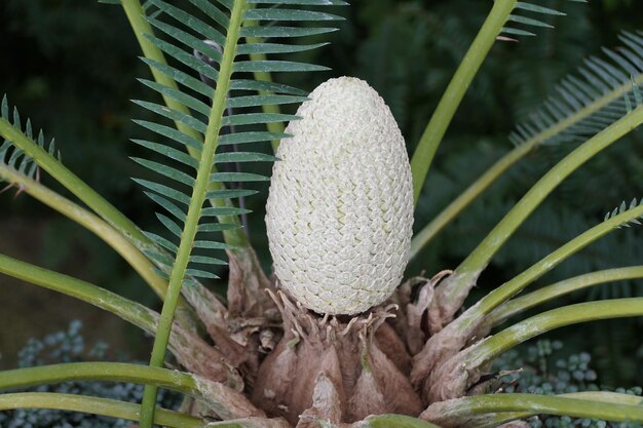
The segment joining the plant stem @ column 265, row 92 and the bluish green leaf @ column 284, row 31 has a length of 0.25 metres.
Behind the bluish green leaf @ column 284, row 31, at a greater camera distance, sits the plant stem @ column 265, row 92, by 0.25 metres.
As the crow flies, the point at column 325, row 269 to the point at column 539, row 246 is 0.62 metres.
Measured from the camera, the point at column 325, row 269 is 1.24 metres away.
